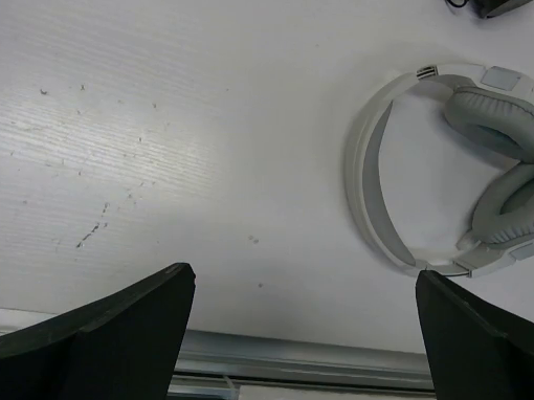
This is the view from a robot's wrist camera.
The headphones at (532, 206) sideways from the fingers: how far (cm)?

Should be 18 cm right.

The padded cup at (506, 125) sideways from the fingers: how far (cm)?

Should be 16 cm right.

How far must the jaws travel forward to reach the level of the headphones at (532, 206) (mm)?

Still 154 mm.

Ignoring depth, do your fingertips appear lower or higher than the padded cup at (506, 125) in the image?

The fingertips are lower in the image.

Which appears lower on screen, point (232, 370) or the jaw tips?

In the picture, point (232, 370) appears lower than the jaw tips.

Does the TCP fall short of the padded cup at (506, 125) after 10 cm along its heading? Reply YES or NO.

YES

